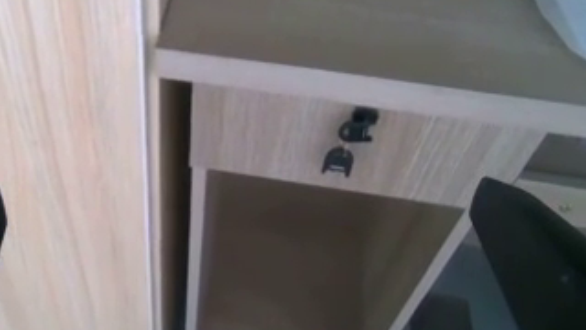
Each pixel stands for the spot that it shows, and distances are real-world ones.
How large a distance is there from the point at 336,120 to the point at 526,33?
0.171m

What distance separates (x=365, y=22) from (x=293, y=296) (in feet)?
1.806

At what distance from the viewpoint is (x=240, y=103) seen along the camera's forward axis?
1.667ft

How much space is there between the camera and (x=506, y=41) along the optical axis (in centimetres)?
54.0

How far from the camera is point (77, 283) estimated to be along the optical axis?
0.684 metres

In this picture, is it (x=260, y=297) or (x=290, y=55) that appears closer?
(x=290, y=55)

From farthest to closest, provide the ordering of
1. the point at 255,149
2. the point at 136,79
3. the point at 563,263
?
the point at 255,149 > the point at 136,79 > the point at 563,263

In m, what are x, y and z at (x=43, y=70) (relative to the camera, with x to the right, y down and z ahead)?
(-0.198, -0.076, 0.465)

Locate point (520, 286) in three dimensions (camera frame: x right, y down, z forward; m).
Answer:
(0.041, 0.023, 0.120)

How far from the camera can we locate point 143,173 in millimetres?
550

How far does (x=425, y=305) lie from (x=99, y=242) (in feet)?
2.283

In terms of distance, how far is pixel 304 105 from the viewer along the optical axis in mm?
508

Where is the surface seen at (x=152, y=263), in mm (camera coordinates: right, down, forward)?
(-156, 110, 657)

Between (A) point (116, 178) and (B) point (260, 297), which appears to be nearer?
(A) point (116, 178)

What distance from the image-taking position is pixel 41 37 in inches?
17.44

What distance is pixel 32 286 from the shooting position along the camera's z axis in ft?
2.273

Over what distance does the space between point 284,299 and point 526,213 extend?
86.3 centimetres

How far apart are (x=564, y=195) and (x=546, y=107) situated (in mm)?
126

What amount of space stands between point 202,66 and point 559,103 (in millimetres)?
269

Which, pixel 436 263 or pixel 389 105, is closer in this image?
pixel 389 105

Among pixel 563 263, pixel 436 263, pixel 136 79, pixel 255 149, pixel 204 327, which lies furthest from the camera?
pixel 204 327

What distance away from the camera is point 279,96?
502mm

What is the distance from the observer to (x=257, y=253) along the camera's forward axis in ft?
3.310
